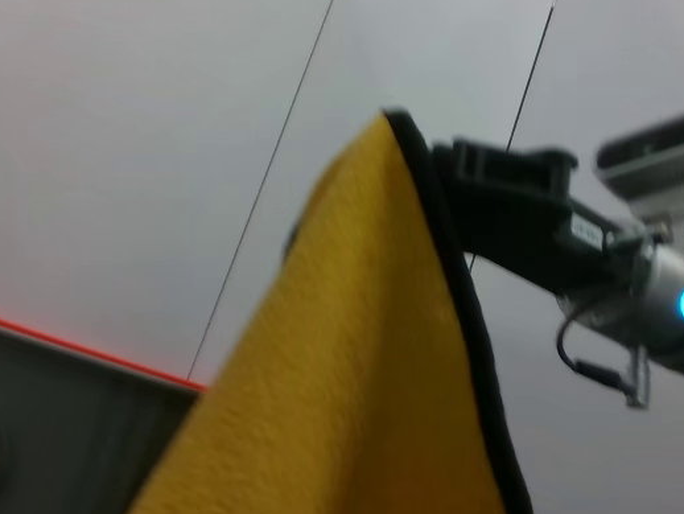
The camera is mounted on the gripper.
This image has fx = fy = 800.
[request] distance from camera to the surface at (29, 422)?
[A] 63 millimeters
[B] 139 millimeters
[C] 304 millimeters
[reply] C
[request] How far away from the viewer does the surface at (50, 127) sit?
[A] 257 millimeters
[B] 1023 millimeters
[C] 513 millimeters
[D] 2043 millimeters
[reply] C
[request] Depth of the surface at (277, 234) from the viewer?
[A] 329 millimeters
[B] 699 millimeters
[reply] B
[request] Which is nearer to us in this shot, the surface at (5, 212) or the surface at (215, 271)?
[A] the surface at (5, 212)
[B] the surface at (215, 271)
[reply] A
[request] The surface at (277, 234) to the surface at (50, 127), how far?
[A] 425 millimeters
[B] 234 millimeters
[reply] B
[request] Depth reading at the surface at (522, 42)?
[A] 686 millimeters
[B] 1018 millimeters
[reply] B
